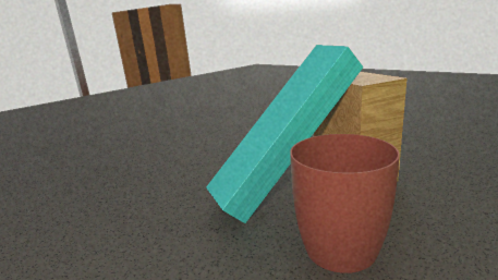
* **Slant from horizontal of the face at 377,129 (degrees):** 90
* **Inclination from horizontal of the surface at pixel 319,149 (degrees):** 89
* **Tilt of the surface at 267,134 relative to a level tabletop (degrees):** 43
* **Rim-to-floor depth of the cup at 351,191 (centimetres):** 8
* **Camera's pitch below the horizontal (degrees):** 19
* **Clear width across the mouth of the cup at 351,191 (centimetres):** 7
